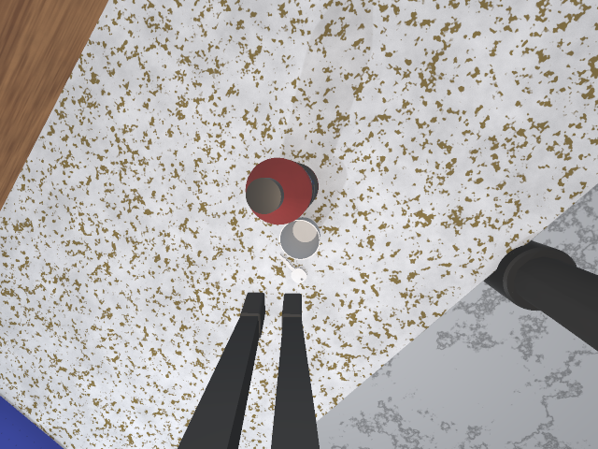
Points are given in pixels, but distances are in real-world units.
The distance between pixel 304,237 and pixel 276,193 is 18.7cm.
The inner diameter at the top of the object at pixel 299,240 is 5.1cm.
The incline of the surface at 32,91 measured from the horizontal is 90°.
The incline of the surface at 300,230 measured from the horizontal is 0°.
